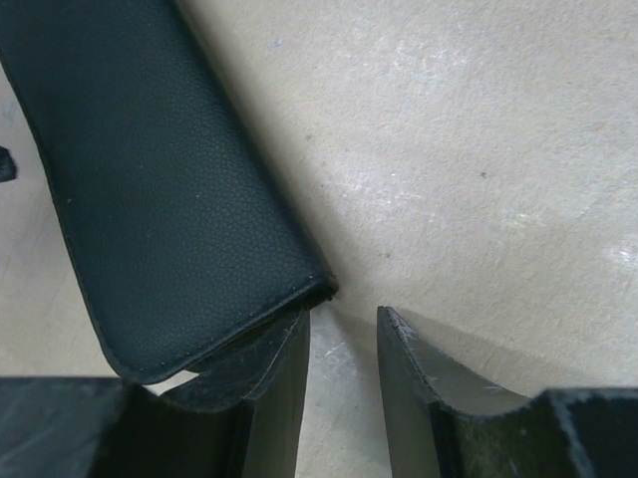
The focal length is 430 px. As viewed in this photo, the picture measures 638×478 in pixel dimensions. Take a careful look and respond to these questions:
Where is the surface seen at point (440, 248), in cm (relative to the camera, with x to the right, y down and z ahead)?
(4.1, 0.3, 14.4)

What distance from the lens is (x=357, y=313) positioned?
6.18 inches

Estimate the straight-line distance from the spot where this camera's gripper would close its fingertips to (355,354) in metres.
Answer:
0.017

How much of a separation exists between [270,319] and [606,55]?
0.130 metres

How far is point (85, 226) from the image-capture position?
177mm

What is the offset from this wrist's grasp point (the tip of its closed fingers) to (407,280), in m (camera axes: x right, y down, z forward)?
(0.023, -0.014, 0.001)

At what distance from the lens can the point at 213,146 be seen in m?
0.156

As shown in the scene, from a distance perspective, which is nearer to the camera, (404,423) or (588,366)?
(404,423)

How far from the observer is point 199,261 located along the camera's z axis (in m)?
0.151

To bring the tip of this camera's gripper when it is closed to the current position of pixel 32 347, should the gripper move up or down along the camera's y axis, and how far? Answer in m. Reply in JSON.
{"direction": "down", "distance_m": 0.032}

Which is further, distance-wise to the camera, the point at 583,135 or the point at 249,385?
the point at 583,135

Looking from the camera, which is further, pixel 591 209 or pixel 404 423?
pixel 591 209

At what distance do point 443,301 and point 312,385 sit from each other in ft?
0.198

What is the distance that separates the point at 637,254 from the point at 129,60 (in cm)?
19.2

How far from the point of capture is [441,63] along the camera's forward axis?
0.482 feet

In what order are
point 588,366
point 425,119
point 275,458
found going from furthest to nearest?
point 425,119, point 588,366, point 275,458

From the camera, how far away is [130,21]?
17.9cm

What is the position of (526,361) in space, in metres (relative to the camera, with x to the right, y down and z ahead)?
(0.065, 0.038, 0.129)

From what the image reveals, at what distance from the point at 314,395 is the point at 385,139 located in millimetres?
99

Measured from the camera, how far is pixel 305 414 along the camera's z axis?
165 millimetres

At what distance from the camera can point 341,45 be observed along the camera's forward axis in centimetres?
16.5

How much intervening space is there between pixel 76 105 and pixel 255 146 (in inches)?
3.47

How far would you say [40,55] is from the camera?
0.200 meters

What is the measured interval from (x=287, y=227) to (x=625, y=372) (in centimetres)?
10.9

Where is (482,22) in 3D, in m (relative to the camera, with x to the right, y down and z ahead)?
(0.055, -0.072, 0.141)

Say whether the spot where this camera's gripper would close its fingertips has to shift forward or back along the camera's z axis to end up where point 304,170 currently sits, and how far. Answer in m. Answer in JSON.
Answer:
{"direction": "forward", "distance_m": 0.023}

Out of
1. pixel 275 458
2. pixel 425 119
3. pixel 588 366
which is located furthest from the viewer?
pixel 425 119
